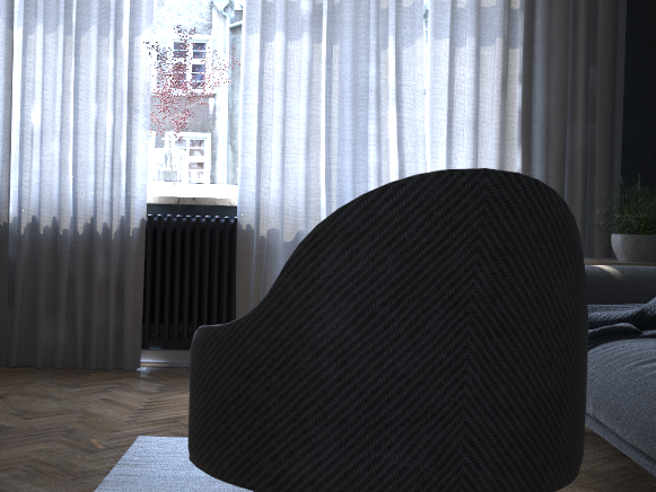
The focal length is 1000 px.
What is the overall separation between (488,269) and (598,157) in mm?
3614

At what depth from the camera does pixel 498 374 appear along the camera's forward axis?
136 cm

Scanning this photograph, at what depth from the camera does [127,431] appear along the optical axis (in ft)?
11.2

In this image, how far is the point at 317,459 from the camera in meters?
1.36

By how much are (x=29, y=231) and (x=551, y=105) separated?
2.56m

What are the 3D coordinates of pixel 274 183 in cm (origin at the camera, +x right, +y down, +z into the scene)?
(-25, -30, 477)

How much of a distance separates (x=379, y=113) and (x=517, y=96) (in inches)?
26.0

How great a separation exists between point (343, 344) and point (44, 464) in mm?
1889

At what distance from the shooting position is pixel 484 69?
4.73 metres

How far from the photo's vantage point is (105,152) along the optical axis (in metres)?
4.74

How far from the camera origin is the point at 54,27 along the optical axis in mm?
4708

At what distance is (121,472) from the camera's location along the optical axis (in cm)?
287

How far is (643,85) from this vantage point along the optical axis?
4957 mm

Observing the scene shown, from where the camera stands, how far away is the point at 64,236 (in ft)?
15.5

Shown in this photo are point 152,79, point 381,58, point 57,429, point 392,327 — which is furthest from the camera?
point 152,79

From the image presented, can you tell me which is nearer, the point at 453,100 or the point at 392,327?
the point at 392,327

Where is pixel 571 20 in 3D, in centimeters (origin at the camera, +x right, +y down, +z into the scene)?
(116, -108, 476)

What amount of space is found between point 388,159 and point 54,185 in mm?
1596

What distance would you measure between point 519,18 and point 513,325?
368 centimetres

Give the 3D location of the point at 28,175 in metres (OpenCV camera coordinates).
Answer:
(-1.42, -0.33, 4.71)

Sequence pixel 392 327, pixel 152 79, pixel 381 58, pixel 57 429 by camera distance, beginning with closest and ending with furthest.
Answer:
pixel 392 327 < pixel 57 429 < pixel 381 58 < pixel 152 79

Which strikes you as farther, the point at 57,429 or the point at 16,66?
the point at 16,66

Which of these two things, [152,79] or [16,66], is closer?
[16,66]
